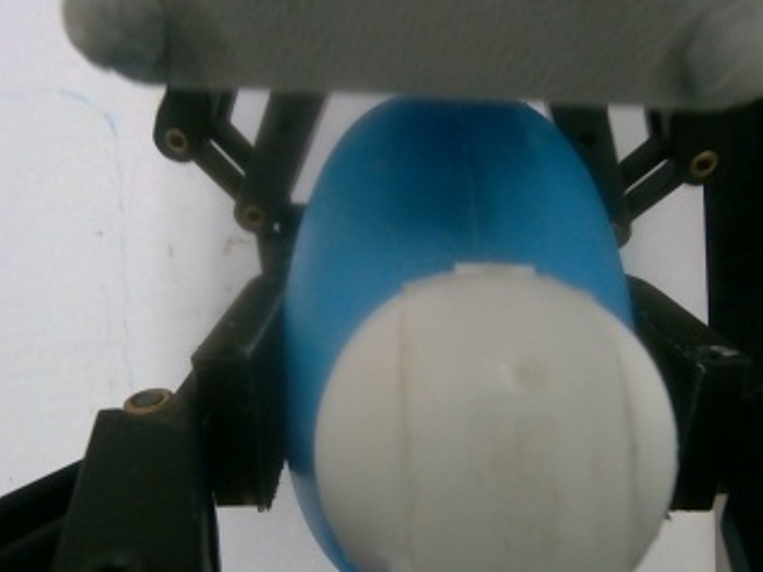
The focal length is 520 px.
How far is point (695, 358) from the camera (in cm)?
7.2
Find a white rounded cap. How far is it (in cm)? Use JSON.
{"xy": [497, 446], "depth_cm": 5.5}
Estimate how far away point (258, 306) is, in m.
0.09
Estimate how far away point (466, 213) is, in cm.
7.0
